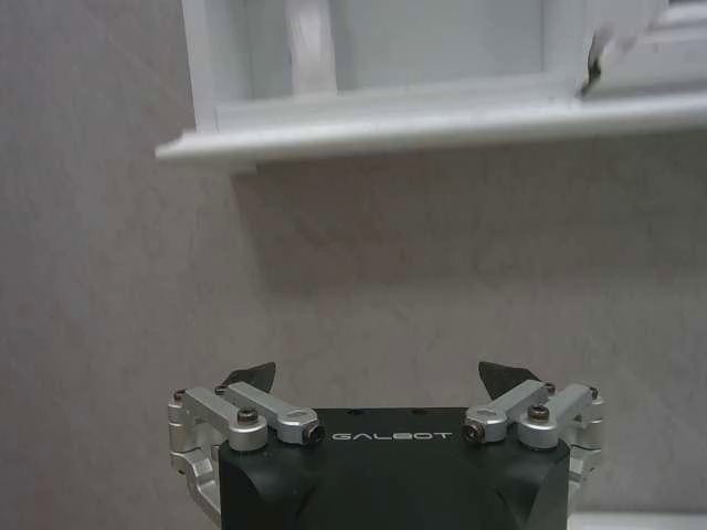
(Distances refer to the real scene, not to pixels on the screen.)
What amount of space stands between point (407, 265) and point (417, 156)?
4.08 inches

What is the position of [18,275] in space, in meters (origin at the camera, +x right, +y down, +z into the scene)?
(-0.384, 0.004, 0.489)

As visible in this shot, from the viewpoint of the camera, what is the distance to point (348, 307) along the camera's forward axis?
443 mm

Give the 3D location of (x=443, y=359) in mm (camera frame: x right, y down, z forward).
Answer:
(88, 88, 437)

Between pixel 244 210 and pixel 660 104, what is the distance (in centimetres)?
34.9

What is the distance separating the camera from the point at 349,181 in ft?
1.373

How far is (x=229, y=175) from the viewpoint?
0.435m

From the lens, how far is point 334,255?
0.434 m

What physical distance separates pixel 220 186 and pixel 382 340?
228 millimetres

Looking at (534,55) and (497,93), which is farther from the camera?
(534,55)

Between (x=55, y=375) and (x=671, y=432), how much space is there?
661 mm

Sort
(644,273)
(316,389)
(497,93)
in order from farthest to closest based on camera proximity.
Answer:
(316,389) → (644,273) → (497,93)

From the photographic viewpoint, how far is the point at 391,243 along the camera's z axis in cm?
42.2

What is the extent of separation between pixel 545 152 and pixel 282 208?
25.0 cm

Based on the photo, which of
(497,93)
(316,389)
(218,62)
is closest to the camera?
(497,93)

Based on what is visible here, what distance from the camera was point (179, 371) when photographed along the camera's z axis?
0.483 meters

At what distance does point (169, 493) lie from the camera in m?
0.512

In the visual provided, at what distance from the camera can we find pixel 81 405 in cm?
50.9

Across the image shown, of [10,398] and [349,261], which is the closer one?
[349,261]

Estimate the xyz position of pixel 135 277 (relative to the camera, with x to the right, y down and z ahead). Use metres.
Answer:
(-0.240, 0.006, 0.471)

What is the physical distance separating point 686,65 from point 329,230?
0.964 feet

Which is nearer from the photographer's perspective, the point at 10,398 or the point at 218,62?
the point at 218,62

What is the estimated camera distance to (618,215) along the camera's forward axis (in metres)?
0.383
